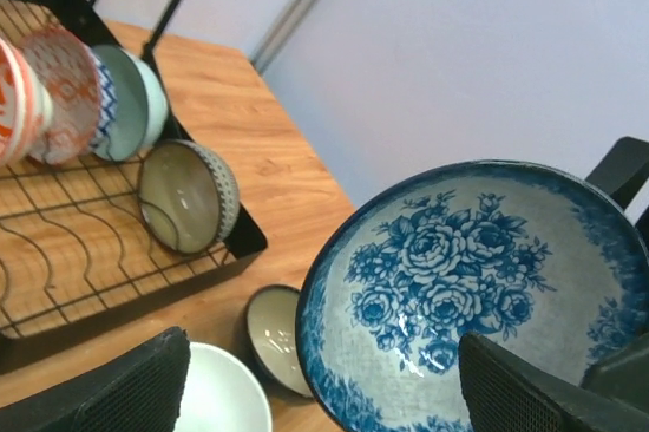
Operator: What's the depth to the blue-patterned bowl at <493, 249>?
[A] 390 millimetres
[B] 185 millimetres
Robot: B
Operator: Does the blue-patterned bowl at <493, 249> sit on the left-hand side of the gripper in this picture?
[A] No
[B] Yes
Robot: A
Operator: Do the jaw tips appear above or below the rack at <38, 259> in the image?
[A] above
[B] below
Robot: B
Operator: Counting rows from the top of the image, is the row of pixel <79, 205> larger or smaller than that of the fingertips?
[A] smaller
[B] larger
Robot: A
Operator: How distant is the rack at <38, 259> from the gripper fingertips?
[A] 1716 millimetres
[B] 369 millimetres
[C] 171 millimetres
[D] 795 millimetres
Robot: B
